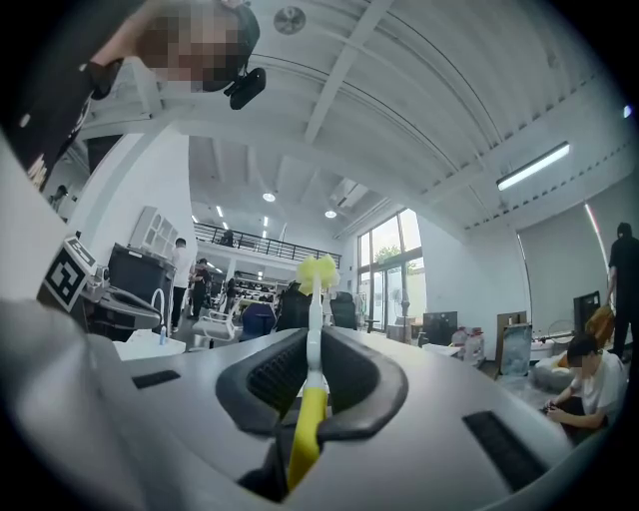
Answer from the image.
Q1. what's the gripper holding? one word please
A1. brush

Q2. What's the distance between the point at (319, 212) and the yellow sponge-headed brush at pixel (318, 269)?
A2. Roughly 720 cm

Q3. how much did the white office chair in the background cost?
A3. i can't tell what the chair cost from a photo.

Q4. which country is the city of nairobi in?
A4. nairobi is in kenya.

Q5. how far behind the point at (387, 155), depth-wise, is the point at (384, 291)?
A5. Roughly 361 cm

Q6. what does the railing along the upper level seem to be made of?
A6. dark metal

